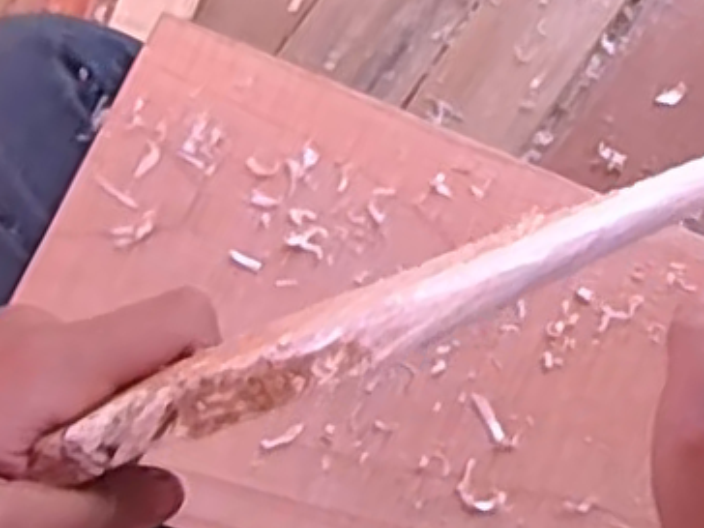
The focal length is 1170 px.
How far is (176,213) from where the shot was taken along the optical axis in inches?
20.89

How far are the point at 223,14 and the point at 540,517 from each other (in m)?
0.468

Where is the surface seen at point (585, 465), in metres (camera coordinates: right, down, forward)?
(0.099, 0.086, 0.492)

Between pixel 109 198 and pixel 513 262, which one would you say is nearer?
pixel 513 262

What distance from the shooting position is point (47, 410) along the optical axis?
313mm

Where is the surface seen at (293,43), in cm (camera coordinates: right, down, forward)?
(-3.9, -15.0, 81.8)

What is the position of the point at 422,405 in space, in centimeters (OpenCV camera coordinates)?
(3.0, 6.1, 50.3)

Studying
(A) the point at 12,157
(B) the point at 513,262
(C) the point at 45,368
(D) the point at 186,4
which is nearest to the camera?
(B) the point at 513,262

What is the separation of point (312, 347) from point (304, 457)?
0.231 meters

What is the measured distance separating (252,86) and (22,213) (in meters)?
0.119

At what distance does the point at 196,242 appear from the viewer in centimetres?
52.7

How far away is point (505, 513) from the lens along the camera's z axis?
0.488 meters

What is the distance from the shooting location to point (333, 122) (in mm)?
538

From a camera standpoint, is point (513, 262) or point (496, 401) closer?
point (513, 262)

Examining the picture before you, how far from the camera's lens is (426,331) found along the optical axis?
27.0 centimetres

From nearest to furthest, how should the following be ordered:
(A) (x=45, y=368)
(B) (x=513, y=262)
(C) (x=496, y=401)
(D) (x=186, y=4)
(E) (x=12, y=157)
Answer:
(B) (x=513, y=262) < (A) (x=45, y=368) < (C) (x=496, y=401) < (E) (x=12, y=157) < (D) (x=186, y=4)

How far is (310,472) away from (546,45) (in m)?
0.407

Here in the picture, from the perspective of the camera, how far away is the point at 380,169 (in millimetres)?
533

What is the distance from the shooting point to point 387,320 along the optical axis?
10.67 inches

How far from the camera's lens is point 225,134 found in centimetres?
53.7

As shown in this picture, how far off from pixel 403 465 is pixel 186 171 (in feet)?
0.527

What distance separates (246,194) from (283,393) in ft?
0.843
